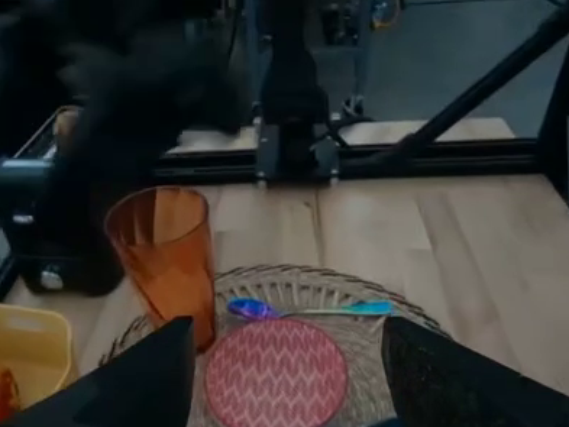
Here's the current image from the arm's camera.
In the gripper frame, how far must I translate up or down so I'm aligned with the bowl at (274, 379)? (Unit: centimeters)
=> Down: 17.0 cm
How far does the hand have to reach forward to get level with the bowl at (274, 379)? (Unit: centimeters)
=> ~23.5 cm
